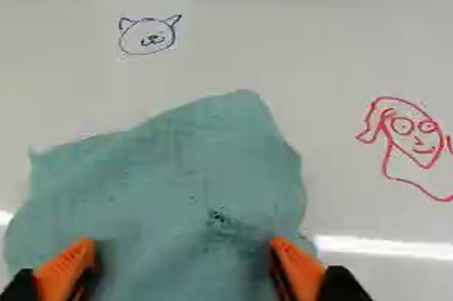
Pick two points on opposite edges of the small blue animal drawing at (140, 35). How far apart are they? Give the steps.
Real size ≈ 5.6 cm
Edges: (119, 36), (176, 34)
Apparent size = √((176 − 119)² + (36 − 34)²) = 57 px
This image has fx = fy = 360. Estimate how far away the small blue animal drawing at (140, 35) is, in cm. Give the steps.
Distance from the camera = focal length × real size ÷ apparent size = 360 × 5.6 ÷ 57 = 35.4 cm
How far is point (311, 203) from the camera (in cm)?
24.1
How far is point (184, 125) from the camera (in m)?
0.222
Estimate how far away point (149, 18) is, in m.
0.371
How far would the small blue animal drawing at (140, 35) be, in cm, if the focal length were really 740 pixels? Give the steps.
Distance from the camera = focal length × real size ÷ apparent size = 740 × 5.6 ÷ 57 = 72.7 cm
